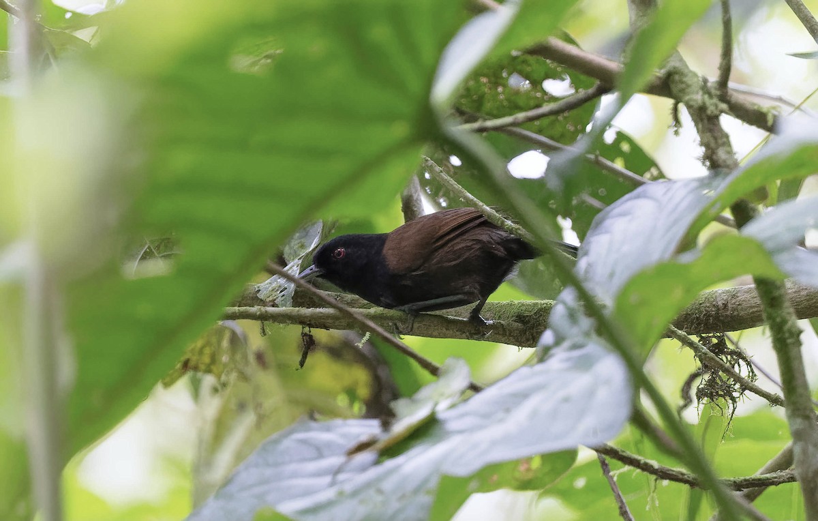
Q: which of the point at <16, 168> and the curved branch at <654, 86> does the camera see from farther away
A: curved branch at <654, 86>
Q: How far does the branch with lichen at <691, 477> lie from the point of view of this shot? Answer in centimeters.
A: 57.6
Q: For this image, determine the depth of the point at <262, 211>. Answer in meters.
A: 0.402
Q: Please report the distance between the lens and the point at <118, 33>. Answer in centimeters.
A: 36.4
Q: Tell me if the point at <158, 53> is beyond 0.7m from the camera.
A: Nope
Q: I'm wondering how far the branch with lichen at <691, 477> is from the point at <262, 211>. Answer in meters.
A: 0.299
